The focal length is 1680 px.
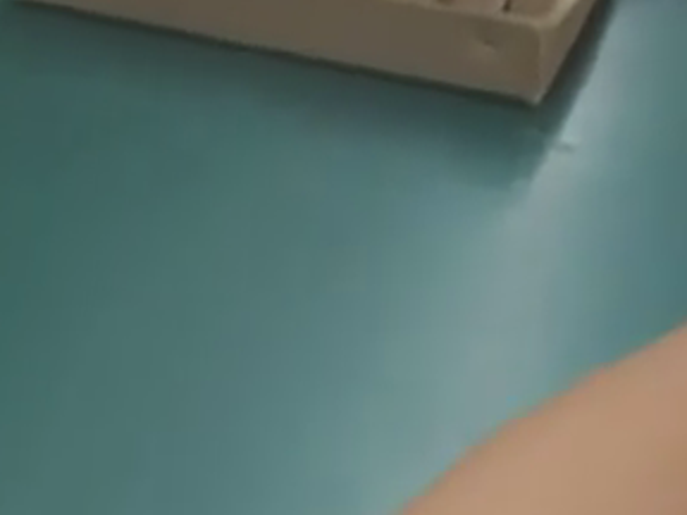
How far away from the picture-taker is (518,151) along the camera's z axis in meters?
0.77

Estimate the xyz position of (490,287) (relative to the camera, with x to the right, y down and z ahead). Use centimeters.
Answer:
(6.5, 1.3, 75.1)

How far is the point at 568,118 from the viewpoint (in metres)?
0.79

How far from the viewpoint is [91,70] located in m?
0.79

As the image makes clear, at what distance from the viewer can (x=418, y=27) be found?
78.7 cm

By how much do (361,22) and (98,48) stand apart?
0.433 ft

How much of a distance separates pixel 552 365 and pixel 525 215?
0.07m

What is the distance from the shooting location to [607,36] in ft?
2.75

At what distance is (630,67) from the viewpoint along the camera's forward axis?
0.83m

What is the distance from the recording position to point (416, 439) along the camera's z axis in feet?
2.46

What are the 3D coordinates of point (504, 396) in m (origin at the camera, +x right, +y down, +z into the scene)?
(0.072, 0.062, 0.760)

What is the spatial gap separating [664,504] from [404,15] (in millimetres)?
440

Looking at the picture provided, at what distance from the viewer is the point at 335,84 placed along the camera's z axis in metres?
0.81

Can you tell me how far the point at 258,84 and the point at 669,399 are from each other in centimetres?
42.7

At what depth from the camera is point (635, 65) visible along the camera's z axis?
2.742ft

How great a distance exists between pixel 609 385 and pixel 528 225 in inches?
12.94

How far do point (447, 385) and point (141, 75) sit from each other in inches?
8.20

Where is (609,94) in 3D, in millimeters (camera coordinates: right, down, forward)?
(128, -78, 807)
